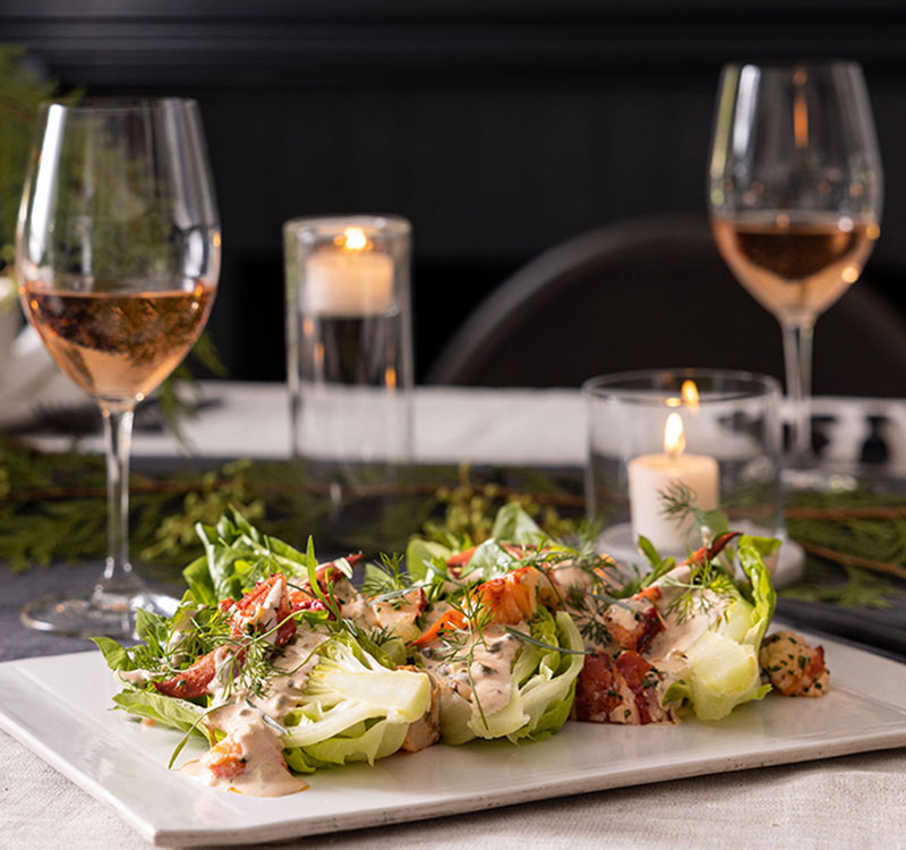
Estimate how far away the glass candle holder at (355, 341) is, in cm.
141.5
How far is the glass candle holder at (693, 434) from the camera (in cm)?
127.0
